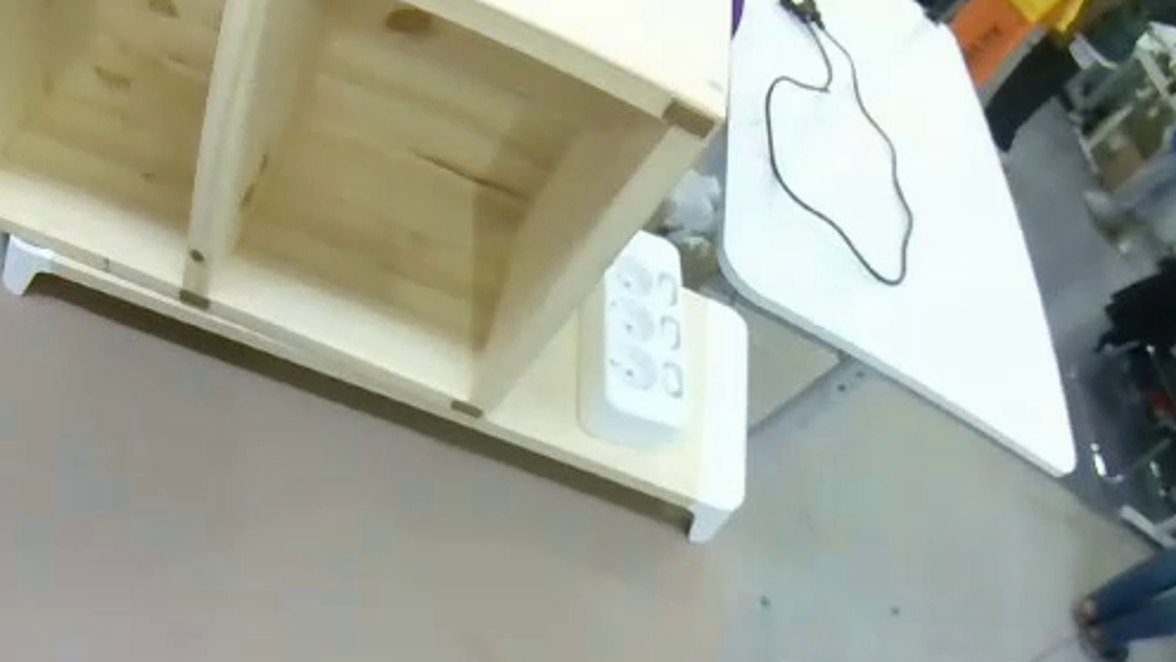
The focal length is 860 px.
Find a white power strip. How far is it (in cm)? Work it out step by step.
Location: (634, 349)
Edges: (582, 339), (684, 339)
Apparent span = 684 - 582 = 102 px
Physical span ~ 7.7 cm
Distance from the camera = focal length * physical span / apparent span = 860 * 7.7 / 102 = 64.9 cm
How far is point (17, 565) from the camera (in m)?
0.459
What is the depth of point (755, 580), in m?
1.849
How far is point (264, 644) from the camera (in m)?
0.503
